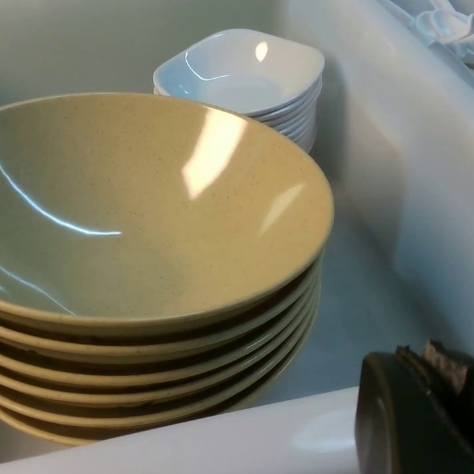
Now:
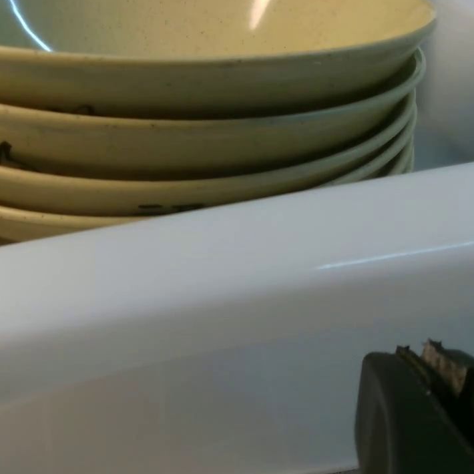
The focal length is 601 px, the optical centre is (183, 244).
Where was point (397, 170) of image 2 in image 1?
[300, 332]
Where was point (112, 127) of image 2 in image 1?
[110, 352]
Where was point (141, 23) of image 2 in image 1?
[111, 157]
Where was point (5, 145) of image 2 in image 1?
[33, 351]
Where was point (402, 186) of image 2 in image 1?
[288, 415]
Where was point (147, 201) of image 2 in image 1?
[132, 386]
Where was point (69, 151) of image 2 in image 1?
[80, 358]
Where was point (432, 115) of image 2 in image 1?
[349, 194]
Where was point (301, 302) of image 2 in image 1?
out of view
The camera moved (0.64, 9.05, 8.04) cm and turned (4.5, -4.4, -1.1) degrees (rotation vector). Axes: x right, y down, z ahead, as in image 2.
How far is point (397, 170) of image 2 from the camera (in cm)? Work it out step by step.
Match in image 1: (300, 332)
Lens distortion: small
Without the rotation = (300, 332) rotated by (-4.5, 4.4, 1.1) degrees = (349, 386)
Disparity in y = 386 - 170 = 216 px
Pixels from centre = 386 - 244 = 142 px
Depth = (focal length * move down - pixels from centre * move ahead) / disparity = (601 * 9.05 - 142 * 8.04) / 216 = (5439.05 - 1141.68) / 216 = 4297.37 / 216 = 19.9 cm
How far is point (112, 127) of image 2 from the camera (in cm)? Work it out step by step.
Match in image 1: (110, 352)
Lens distortion: small
Without the rotation = (110, 352) rotated by (-4.5, 4.4, 1.1) degrees = (153, 400)
Disparity in y = 400 - 127 = 273 px
Pixels from centre = 400 - 244 = 156 px
Depth = (focal length * move down - pixels from centre * move ahead) / disparity = (601 * 9.05 - 156 * 8.04) / 273 = (5439.05 - 1254.24) / 273 = 4184.81 / 273 = 15.3 cm
